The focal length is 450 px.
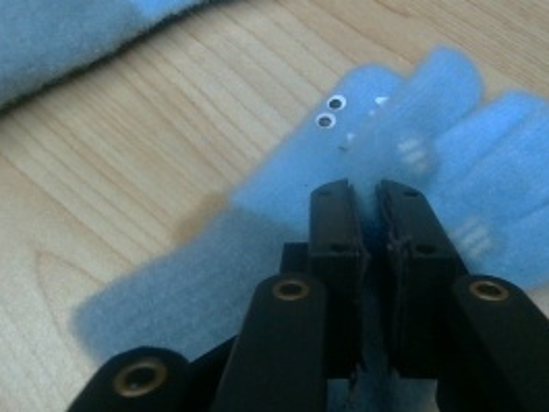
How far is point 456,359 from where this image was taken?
6.4cm

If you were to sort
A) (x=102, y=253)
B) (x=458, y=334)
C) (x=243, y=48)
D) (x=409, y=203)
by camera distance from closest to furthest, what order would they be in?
(x=458, y=334)
(x=409, y=203)
(x=102, y=253)
(x=243, y=48)

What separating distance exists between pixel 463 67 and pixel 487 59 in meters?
0.03

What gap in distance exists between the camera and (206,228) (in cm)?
10.7

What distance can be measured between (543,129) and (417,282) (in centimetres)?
6.0

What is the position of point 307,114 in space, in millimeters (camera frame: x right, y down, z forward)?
(10, -26, 128)

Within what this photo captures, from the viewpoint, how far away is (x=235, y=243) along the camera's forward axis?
0.10 metres

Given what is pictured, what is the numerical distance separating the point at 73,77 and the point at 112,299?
0.244 feet

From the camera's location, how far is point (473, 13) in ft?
0.47

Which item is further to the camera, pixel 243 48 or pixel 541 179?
pixel 243 48

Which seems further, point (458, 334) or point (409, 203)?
point (409, 203)

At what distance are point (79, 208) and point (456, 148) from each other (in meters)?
0.10

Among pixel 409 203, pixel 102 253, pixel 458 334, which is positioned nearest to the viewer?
pixel 458 334

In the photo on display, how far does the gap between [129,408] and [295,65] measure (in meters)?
0.11

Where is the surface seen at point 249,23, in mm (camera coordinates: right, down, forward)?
(-8, -60, 147)

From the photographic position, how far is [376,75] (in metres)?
0.12

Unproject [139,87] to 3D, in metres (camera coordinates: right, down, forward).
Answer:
(-0.040, -0.036, 0.139)

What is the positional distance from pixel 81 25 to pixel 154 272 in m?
0.08

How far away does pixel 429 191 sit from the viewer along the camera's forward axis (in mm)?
98

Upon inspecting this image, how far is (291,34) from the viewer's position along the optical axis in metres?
0.14

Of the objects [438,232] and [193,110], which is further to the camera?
[193,110]

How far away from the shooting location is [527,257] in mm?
90

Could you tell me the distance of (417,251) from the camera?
7.3 cm
